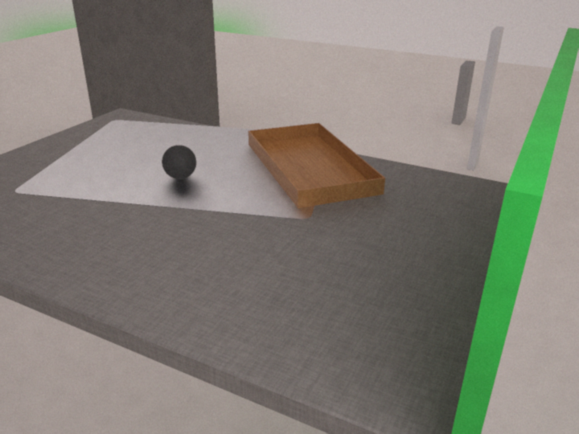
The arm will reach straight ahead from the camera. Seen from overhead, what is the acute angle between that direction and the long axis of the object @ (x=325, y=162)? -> 20°
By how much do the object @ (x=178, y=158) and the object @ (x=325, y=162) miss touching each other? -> 12.0 centimeters
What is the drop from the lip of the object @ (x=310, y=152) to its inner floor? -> 2.7 centimeters
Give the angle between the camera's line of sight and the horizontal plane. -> 29°
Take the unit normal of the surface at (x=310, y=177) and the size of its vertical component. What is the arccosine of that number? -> 0°
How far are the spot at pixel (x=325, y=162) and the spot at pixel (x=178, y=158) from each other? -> 26.0 centimeters
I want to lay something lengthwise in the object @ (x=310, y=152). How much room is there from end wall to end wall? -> 27.0 centimeters
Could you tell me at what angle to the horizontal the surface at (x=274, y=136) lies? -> 89°
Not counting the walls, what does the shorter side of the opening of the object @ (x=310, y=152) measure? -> 14.1 centimeters
